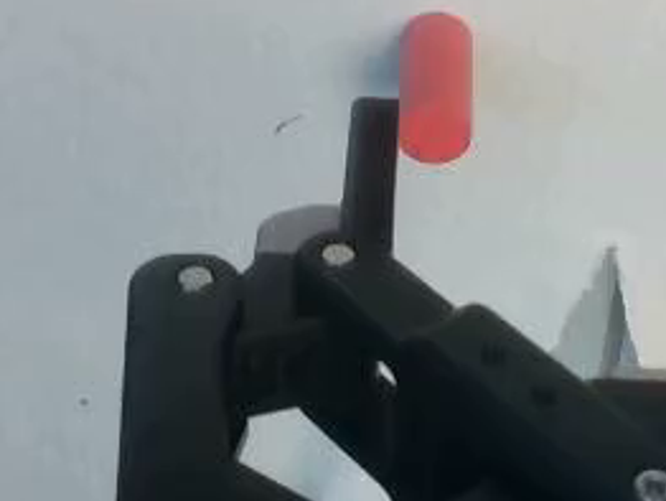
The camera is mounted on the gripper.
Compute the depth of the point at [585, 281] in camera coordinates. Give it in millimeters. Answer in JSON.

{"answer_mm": 701}

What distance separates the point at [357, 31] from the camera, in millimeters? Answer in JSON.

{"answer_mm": 624}

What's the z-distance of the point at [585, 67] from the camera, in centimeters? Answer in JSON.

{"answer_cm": 62.4}

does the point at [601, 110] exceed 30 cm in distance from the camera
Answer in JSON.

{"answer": true}

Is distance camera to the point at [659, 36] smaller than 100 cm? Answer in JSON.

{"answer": true}

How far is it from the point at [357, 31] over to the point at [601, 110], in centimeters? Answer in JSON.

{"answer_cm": 10.5}

